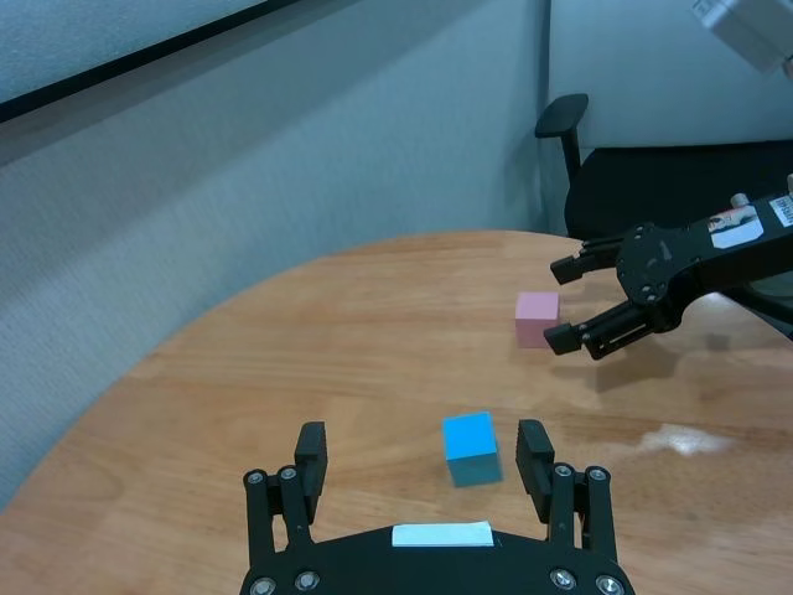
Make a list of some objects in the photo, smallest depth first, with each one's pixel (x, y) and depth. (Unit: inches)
- blue cube: [471, 445], 11.2 in
- pink cube: [535, 312], 14.0 in
- black office chair: [615, 191], 44.0 in

